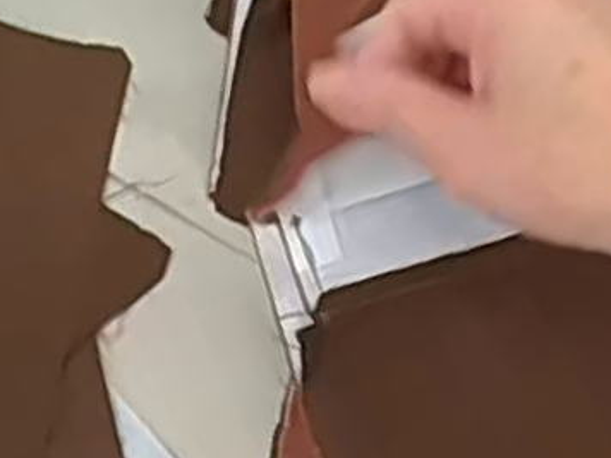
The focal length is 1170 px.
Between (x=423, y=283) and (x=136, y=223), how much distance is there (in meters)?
0.135

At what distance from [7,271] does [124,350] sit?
5.5 cm

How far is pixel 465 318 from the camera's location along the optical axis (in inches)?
16.50

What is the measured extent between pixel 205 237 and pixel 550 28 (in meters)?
0.203

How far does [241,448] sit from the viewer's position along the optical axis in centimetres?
41.6

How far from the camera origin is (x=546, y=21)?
32.6 cm

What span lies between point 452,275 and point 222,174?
12.8cm

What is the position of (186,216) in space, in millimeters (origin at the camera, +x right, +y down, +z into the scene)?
(-51, -5, 496)

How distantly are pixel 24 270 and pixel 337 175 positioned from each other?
0.428 ft

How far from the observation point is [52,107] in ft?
1.755

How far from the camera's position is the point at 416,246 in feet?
1.380

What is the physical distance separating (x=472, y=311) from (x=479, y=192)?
98 mm

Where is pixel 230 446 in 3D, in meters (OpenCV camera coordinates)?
(-0.026, 0.076, 0.416)

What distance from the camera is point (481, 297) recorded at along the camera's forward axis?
42.3cm

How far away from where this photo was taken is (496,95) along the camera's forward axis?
329 mm

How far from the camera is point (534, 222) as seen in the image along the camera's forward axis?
12.78 inches

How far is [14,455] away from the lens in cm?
40.4

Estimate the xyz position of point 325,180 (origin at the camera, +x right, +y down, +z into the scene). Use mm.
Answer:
(7, -17, 420)
